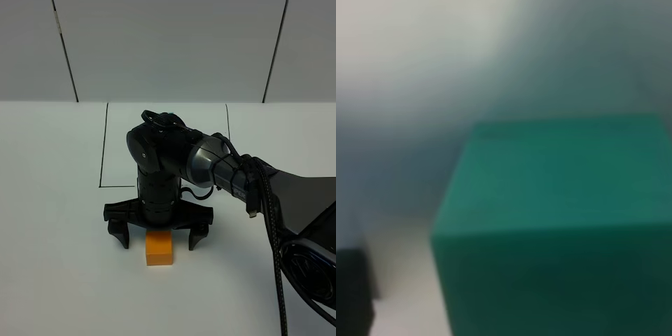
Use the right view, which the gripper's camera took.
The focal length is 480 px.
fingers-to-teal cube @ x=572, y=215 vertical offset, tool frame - 1.2 inches up
